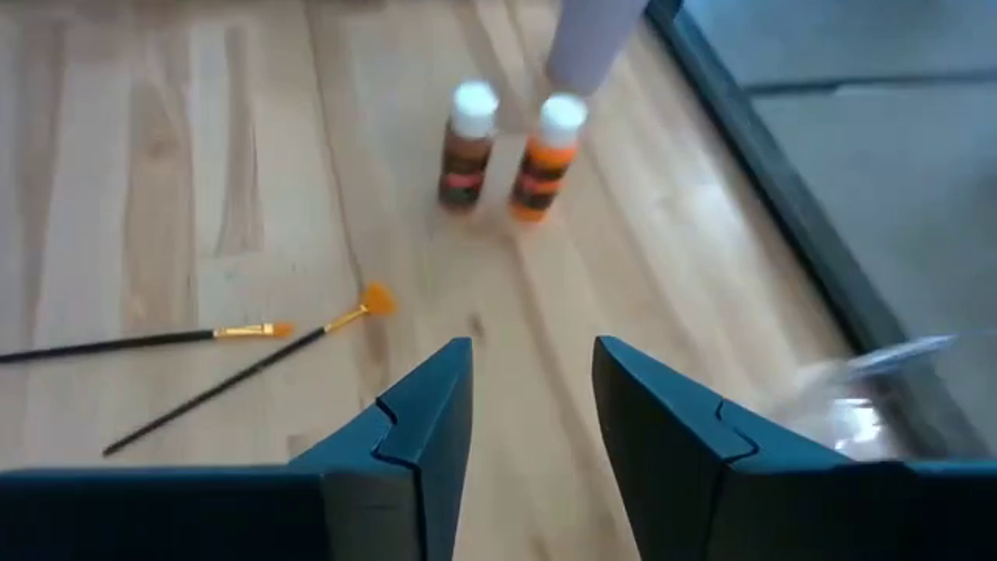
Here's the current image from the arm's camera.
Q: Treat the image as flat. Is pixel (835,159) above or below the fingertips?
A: Pixel (835,159) appears above the fingertips in the image.
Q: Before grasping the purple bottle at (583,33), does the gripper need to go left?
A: nope
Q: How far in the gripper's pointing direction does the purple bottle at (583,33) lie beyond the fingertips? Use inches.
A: 14.8 in forward.
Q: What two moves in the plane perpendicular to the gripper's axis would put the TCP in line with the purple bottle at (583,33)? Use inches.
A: It's 2.5 in right and 3.8 in up.
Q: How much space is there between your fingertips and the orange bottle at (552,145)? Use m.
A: The orange bottle at (552,145) is 0.242 m away.
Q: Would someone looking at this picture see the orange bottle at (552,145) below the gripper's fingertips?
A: Nope.
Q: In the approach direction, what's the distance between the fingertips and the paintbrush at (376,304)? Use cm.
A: I'd say 21.5 cm.
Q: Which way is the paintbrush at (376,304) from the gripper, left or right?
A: Left!
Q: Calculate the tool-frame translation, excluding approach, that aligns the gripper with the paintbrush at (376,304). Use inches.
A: It's 3.6 in left and 3.2 in down.
